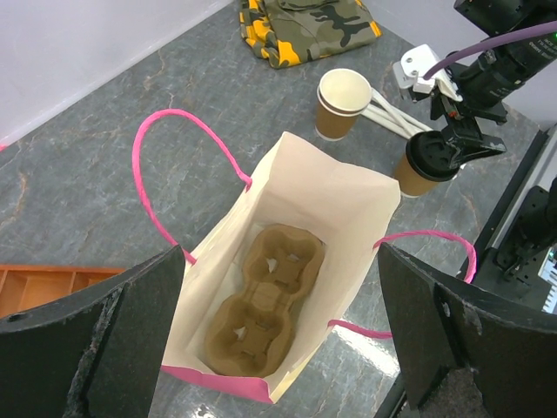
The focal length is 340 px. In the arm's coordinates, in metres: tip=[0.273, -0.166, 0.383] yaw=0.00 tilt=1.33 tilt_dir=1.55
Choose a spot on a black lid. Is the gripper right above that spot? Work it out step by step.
Black lid: pixel (428, 151)
Spot straight below the gripper: (260, 336)
Error right in the picture ≈ 0.248 m
Error up in the picture ≈ 0.260 m
Picture right, in the arm's axes = (cos(yaw), sin(yaw)) = (cos(0.00), sin(0.00)) = (1.000, 0.000)
Picture up, in the arm's axes = (-sin(yaw), cos(yaw)) = (0.000, 1.000)
Move = error right * picture right + error up * picture up = 0.248 * (1.000, 0.000) + 0.260 * (0.000, 1.000) = (0.248, 0.260) m
New position = tip + move = (0.273, -0.166) + (0.248, 0.260) = (0.521, 0.094) m
Distance to move = sqrt(0.248^2 + 0.260^2) = 0.359 m
Lined up (within 0.02 m)? 0.359 >= 0.02, so no
